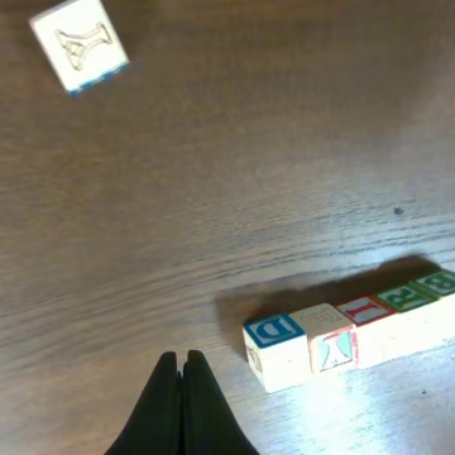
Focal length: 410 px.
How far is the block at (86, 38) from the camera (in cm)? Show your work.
Real span: about 3.0 cm
Edge pixels: (48, 58), (111, 26)
Apparent span = sqrt((111 - 48)^2 + (58 - 26)^2) = 71 px
Distance from the camera = focal length * real span / apparent span = 410 * 3.0 / 71 = 17.3 cm
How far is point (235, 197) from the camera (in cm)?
23.8
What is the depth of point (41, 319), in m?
0.229
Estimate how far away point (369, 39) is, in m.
0.233
